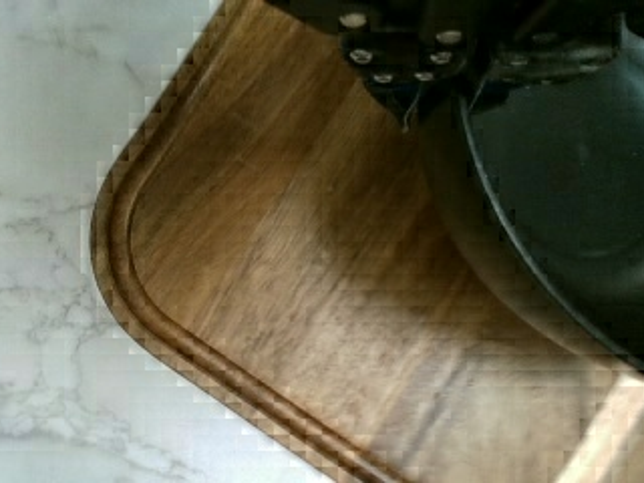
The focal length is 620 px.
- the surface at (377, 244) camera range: 26.1 centimeters.
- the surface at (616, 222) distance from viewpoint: 24.3 centimeters.
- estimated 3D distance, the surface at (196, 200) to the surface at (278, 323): 6.1 centimeters.
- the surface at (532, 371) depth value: 26.1 centimeters.
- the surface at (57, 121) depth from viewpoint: 27.1 centimeters.
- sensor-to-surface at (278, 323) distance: 25.5 centimeters.
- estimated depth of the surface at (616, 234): 24.2 centimeters.
